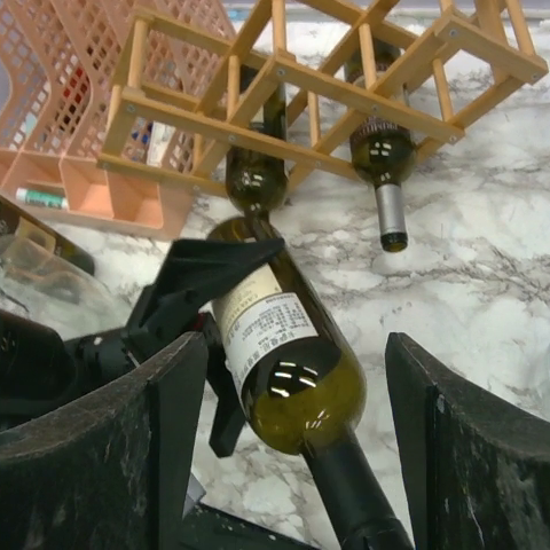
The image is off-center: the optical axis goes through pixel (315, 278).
Output the position of the wine bottle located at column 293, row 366 relative to the camera: x, y, z in inches, axes x right, y down, z forward.
Answer: [-0.5, 1.9, 10.6]
